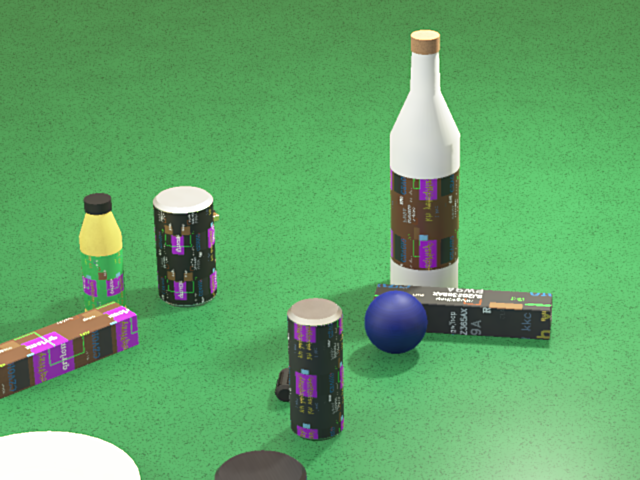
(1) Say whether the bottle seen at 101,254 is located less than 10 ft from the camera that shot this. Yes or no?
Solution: Yes.
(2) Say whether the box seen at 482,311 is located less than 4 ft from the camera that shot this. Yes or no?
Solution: No.
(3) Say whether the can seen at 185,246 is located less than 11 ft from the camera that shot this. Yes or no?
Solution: Yes.
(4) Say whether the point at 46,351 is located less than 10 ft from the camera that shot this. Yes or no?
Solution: Yes.
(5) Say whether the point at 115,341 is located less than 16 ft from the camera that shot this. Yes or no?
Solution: Yes.
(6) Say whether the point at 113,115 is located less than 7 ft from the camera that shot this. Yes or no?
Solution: No.
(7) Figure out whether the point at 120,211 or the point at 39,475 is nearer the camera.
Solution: point at 39,475
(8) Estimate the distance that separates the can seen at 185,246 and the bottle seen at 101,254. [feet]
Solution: 0.3
